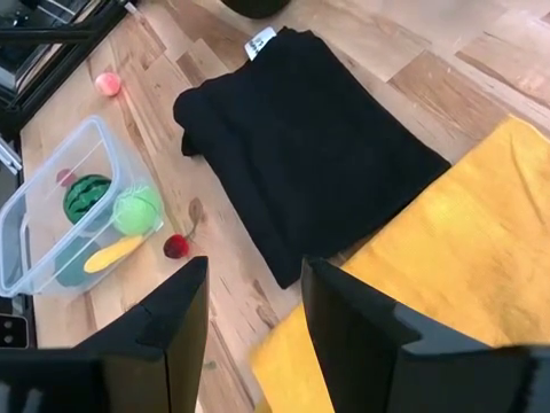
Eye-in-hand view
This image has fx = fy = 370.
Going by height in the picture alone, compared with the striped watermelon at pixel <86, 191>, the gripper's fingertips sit lower.
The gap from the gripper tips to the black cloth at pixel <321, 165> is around 0.20 meters.
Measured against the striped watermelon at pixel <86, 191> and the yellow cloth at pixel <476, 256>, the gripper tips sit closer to the yellow cloth.
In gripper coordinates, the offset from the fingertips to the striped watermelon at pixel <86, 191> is 0.15 meters to the left, 0.06 meters down and 0.26 meters forward.
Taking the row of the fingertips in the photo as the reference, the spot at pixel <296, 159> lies above it.
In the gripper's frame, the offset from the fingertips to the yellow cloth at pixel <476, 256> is 0.13 meters to the right, 0.05 meters down and 0.09 meters forward.
